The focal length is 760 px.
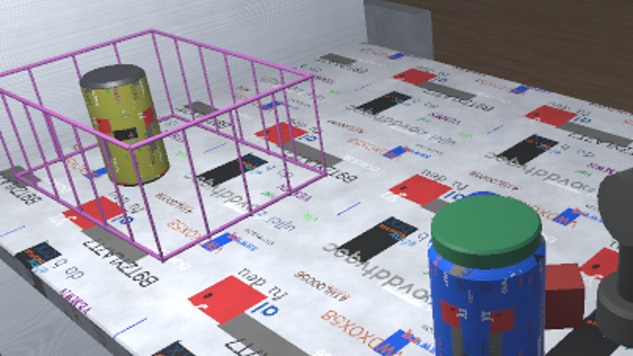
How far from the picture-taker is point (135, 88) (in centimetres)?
85.8

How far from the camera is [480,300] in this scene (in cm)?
48.3

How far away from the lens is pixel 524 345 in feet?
1.65

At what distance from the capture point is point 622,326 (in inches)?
20.98

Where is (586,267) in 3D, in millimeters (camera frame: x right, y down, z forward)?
(241, 79, 641)

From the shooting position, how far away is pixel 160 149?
90.2 centimetres

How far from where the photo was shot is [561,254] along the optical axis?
663mm

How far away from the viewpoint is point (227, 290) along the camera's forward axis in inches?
27.30

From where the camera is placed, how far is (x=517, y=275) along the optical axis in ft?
1.55
